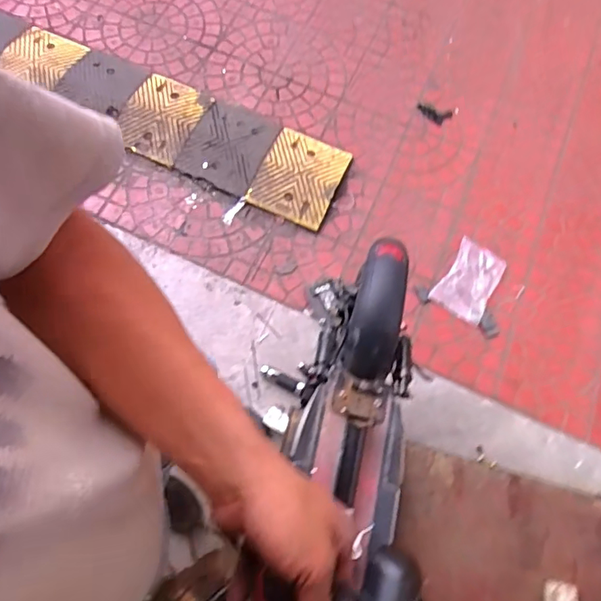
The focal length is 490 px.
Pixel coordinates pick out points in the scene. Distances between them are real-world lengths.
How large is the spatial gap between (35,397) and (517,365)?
1375 millimetres

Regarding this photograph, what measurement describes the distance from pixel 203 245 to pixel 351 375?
678 mm

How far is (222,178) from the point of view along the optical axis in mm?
1494

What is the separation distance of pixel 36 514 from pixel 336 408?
70.2cm

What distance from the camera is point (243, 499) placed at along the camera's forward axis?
35.0 centimetres

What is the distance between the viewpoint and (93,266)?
0.340 meters

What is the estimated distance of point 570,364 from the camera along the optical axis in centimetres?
144.5

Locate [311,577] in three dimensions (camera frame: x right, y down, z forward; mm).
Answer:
(6, 177, 347)

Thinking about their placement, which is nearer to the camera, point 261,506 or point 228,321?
point 261,506

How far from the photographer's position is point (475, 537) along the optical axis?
96.0 centimetres

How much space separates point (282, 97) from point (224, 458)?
4.927 feet

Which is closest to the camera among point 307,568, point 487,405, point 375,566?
point 307,568

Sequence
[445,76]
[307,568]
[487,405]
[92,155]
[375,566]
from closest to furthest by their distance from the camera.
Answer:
[92,155]
[307,568]
[375,566]
[487,405]
[445,76]

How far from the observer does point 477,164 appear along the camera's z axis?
159.7cm

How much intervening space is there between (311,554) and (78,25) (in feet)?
6.297

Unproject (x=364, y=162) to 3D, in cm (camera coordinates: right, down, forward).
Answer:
(20.3, -45.0, 155.9)

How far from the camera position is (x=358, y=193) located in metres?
1.520

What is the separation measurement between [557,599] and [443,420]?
0.464 metres

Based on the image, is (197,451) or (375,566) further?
(375,566)

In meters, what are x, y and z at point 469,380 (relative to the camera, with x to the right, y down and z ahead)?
(0.457, 0.209, 1.406)

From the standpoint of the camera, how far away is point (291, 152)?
1.529 metres

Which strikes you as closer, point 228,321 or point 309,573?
point 309,573

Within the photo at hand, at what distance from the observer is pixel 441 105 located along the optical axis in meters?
1.680
